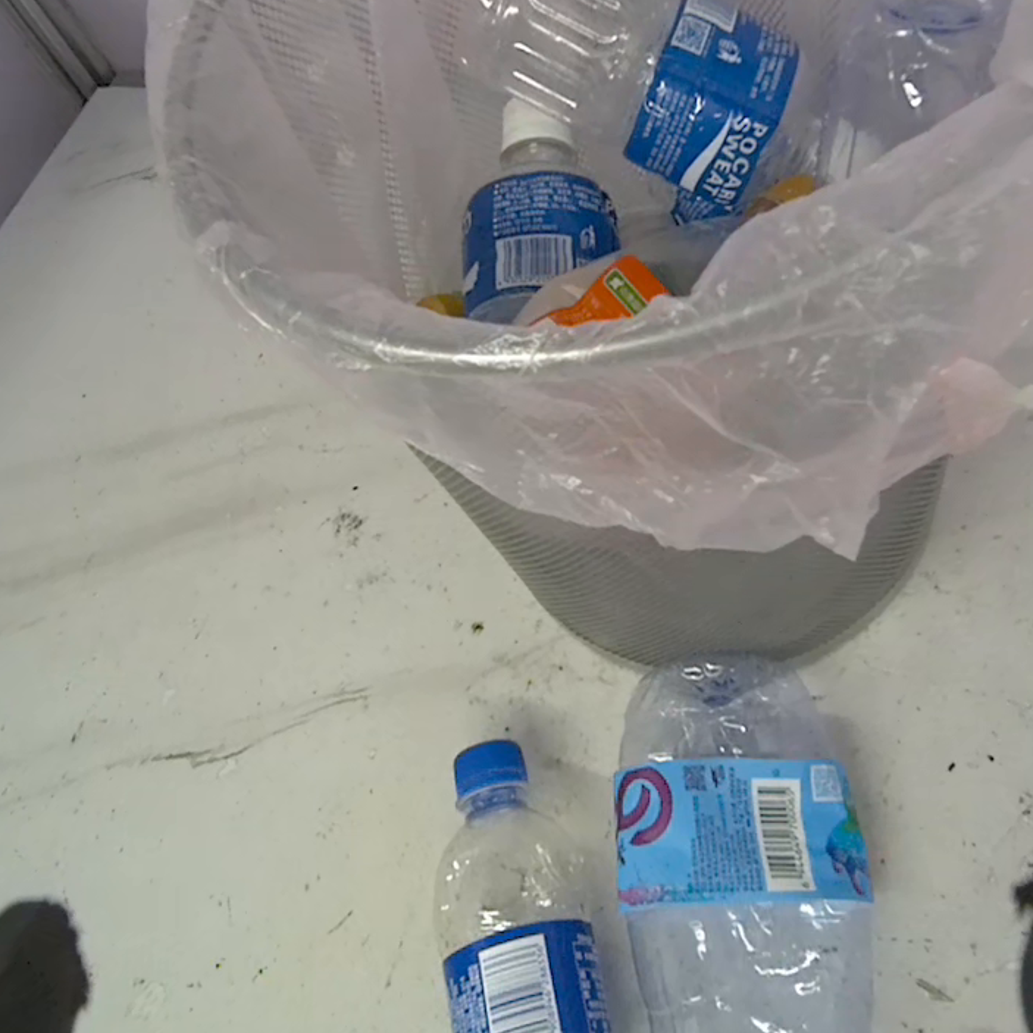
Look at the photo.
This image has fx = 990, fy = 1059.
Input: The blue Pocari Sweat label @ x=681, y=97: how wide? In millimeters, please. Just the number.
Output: 48
